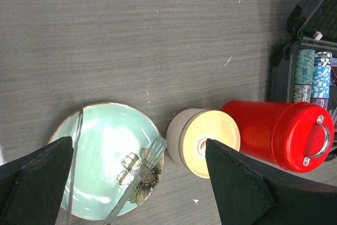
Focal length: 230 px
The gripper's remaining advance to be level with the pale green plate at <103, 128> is 13.9 centimetres.
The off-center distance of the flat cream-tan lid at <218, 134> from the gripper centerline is 13.3 centimetres to the right.
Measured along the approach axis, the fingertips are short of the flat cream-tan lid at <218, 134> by 13.8 centimetres.
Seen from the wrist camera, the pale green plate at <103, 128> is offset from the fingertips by 6.1 centimetres to the left.
